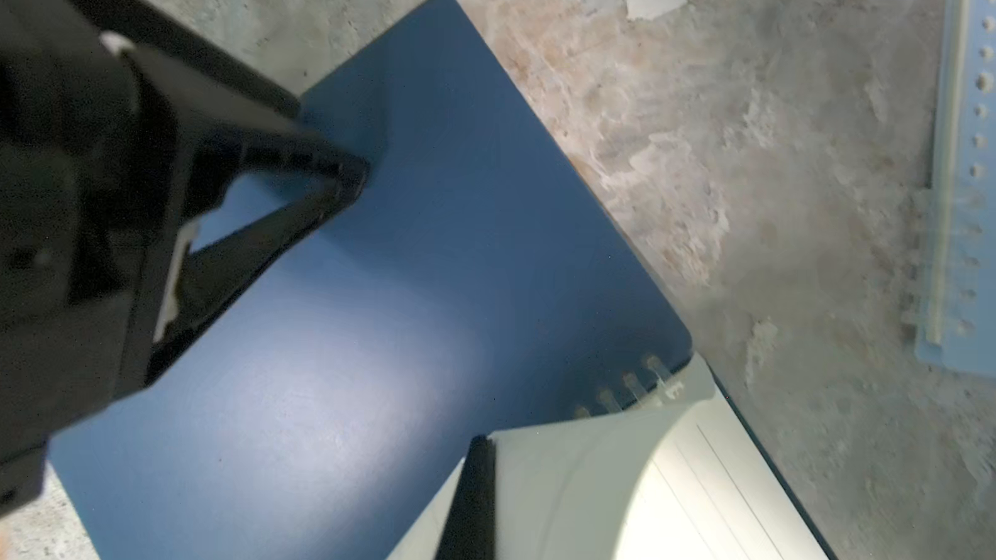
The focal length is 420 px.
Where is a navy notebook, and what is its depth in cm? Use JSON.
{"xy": [456, 316], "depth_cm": 15.1}
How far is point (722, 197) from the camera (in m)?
0.151
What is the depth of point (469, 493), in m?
0.077
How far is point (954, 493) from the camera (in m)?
0.143
